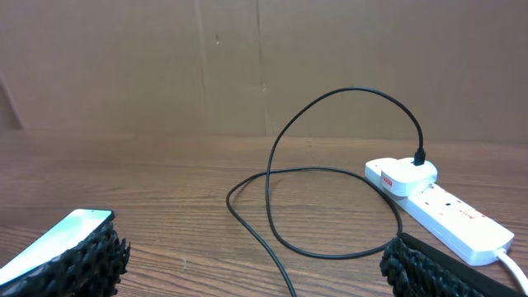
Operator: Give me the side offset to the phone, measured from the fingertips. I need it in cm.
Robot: Left: 26.8 centimetres.
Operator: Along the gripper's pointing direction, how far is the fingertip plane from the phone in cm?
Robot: 24.1 centimetres.
